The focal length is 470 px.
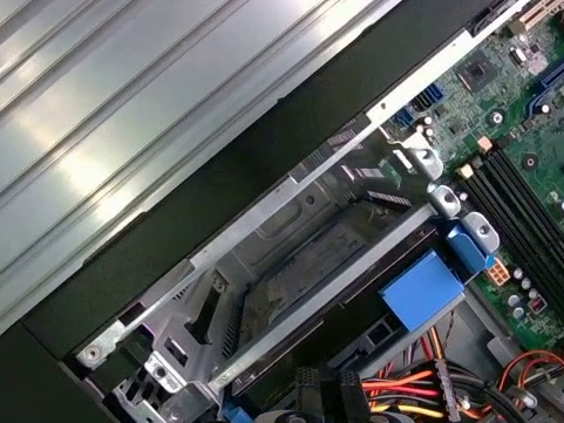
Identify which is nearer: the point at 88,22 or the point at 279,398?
the point at 279,398

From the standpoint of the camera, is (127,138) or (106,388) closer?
(106,388)

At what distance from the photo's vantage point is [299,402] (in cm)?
12.7

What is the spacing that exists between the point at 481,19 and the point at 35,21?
0.930 feet

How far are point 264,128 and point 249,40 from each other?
0.621 ft

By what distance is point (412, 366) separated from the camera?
284 millimetres

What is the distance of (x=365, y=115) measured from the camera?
15.3 cm

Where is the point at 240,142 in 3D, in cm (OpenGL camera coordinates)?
(-1.3, 2.2, -14.7)

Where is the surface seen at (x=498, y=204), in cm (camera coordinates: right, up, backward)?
(14.5, 0.5, -30.3)

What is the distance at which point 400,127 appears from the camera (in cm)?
29.8

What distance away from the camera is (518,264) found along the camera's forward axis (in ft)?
1.020

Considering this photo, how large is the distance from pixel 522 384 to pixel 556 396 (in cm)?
2.1

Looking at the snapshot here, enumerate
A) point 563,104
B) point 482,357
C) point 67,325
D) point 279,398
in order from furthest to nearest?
point 482,357, point 563,104, point 279,398, point 67,325

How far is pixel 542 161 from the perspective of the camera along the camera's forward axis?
12.10 inches

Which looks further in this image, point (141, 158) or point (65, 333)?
point (141, 158)

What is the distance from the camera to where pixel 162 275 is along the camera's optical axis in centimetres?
15.0

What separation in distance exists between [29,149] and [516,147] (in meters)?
0.328

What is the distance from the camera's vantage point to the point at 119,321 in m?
0.157

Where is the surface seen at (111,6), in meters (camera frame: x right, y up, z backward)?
(-0.112, 0.136, -0.308)

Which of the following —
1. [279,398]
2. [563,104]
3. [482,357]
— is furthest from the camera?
[482,357]

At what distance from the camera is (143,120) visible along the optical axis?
0.316 metres

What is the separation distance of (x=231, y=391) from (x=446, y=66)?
14.2 cm

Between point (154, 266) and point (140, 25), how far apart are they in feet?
0.723
